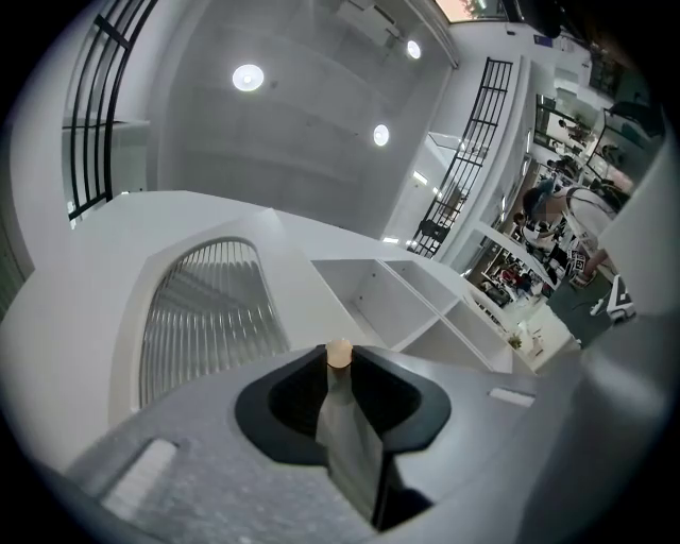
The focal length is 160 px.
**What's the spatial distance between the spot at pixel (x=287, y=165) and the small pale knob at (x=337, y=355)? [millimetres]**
4714 millimetres

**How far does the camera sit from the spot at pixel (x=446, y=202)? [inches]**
149.5 inches

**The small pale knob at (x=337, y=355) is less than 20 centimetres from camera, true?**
yes

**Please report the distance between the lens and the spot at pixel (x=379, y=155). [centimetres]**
435.1 centimetres

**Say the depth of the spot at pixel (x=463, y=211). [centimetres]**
326.3 centimetres

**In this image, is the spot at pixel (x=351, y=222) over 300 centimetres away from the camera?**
yes

